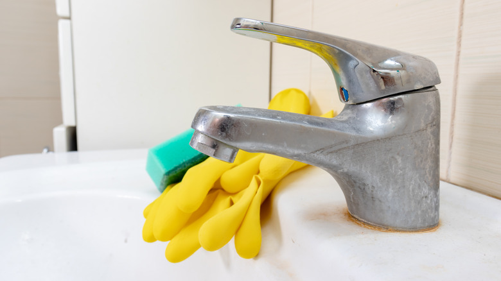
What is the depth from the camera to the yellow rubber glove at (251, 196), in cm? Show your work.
Edge pixels: (267, 153), (214, 250)
True size parallel to the image plane: about 8.6 cm
Apparent size = sqrt((267 - 214)^2 + (250 - 153)^2) = 111 px
Focal length: about 340 px
Depth = focal length * true size / apparent size = 340 * 8.6 / 111 = 26.3 cm
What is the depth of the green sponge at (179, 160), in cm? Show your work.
Edge pixels: (156, 187), (207, 155)
True size parallel to the image plane: about 6.8 cm
Apparent size = sqrt((207 - 156)^2 + (187 - 155)^2) = 60 px
Depth = focal length * true size / apparent size = 340 * 6.8 / 60 = 38.5 cm
